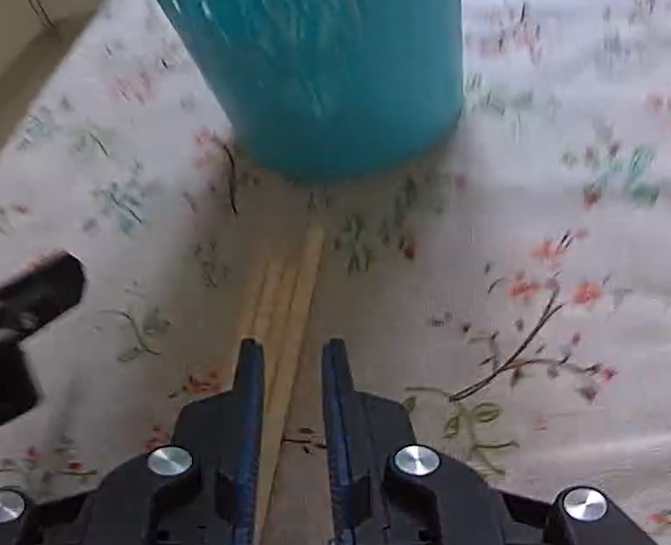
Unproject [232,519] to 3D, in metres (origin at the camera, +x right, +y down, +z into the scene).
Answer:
(-0.014, 0.035, 0.071)

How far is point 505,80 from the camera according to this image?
21.6 centimetres

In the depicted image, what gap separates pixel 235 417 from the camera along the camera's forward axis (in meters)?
0.09

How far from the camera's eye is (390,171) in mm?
200

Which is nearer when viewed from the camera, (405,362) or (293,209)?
(405,362)

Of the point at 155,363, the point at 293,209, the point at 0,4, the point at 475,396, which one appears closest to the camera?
the point at 475,396

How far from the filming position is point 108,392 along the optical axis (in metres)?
0.17

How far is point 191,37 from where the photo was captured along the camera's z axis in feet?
0.52

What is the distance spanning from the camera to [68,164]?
24.7cm

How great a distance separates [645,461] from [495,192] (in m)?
0.10

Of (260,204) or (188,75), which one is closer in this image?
(260,204)

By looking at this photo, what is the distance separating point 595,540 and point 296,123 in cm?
15.4

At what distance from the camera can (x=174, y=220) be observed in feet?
0.68

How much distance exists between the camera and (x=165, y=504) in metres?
0.07

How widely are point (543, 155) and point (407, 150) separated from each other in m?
0.05

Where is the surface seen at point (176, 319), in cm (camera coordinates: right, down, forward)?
(-5.4, 1.7, 18.0)

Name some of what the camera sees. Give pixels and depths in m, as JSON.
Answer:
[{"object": "chopsticks", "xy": [296, 279], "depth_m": 0.179}]

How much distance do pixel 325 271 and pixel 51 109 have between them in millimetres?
218
